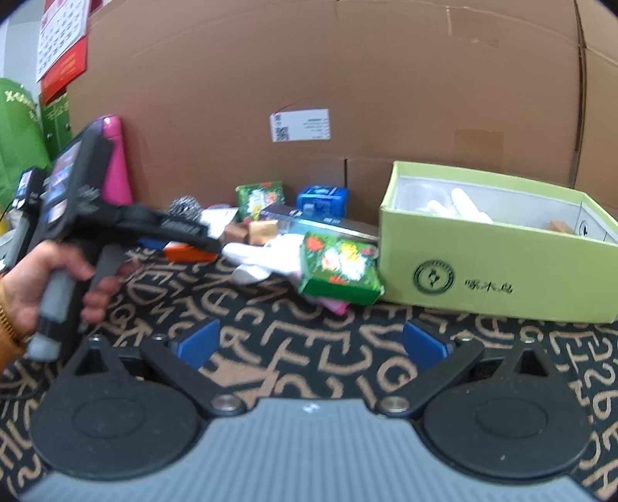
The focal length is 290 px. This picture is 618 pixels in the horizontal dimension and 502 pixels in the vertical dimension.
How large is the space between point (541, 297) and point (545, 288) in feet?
0.034

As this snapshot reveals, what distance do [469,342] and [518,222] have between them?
31.0cm

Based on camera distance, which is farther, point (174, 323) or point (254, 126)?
point (254, 126)

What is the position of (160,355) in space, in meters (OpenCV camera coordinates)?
(-0.045, 0.030, 0.073)

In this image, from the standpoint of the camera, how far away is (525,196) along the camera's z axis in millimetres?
280

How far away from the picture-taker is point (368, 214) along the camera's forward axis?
38.4 centimetres

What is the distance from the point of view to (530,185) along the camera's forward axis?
10.72 inches

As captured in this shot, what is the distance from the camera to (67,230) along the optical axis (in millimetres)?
153

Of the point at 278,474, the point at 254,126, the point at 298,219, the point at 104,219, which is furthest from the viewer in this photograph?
the point at 254,126

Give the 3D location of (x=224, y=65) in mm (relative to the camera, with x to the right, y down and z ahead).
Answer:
(-121, -262, 328)

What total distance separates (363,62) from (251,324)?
0.313 m

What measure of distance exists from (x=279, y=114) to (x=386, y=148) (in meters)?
0.146

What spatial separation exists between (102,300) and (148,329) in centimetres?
4.9

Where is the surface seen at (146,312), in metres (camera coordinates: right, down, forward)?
(-0.156, 0.057, 0.237)

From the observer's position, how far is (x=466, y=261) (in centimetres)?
20.0

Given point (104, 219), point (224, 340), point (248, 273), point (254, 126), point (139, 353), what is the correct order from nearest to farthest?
point (139, 353)
point (104, 219)
point (224, 340)
point (248, 273)
point (254, 126)

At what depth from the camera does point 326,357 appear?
0.195 metres

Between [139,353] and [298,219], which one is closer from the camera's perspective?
[139,353]

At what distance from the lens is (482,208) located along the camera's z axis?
30.8cm

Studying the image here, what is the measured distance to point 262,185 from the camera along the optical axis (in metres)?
0.378

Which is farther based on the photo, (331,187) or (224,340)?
(331,187)

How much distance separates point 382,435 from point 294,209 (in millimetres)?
313

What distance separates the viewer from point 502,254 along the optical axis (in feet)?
0.607
